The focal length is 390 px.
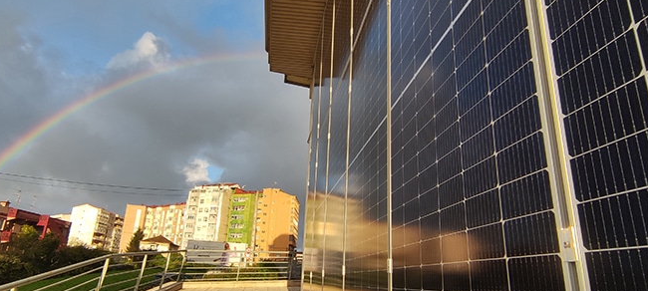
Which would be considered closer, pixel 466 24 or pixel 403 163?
pixel 466 24

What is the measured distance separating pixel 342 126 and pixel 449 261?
528cm

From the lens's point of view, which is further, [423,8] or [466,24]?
[423,8]

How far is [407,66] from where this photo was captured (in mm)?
3940

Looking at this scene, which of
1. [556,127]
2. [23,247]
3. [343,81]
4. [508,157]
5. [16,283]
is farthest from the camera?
[23,247]

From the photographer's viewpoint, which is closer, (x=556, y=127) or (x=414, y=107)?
(x=556, y=127)

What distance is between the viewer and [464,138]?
2.63 m

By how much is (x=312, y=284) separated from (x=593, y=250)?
815cm

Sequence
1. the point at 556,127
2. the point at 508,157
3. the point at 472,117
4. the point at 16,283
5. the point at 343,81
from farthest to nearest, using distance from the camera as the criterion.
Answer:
the point at 343,81, the point at 16,283, the point at 472,117, the point at 508,157, the point at 556,127

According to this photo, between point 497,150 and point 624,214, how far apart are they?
840 millimetres

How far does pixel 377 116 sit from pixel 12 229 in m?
85.2

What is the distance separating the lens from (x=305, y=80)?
53.0 feet

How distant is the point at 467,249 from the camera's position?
95.2 inches

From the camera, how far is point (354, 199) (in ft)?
19.0

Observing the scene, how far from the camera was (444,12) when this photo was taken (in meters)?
3.29

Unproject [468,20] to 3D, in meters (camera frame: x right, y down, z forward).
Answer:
(0.98, -0.86, 2.86)

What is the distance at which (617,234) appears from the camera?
1.45 meters

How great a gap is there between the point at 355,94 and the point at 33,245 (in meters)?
36.3

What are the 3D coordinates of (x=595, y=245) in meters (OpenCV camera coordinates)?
(0.99, 0.37, 1.54)

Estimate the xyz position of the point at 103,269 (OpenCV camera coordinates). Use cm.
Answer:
(-435, 245, 724)

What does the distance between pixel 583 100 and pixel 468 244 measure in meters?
1.07

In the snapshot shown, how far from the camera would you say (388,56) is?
15.6 ft

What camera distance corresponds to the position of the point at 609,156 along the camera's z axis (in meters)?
1.53
